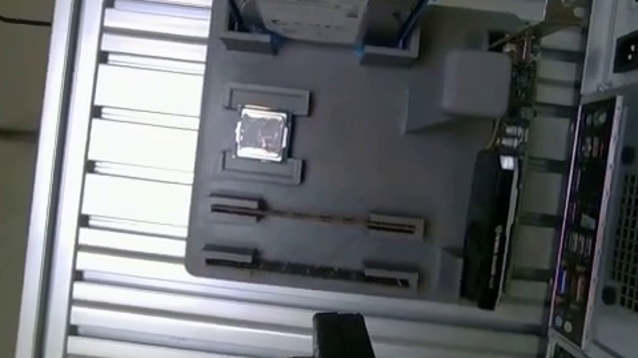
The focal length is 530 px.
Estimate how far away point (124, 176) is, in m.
0.375
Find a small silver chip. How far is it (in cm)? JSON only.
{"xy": [261, 128], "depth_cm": 35.4}
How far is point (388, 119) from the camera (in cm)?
36.4
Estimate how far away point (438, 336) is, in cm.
37.2
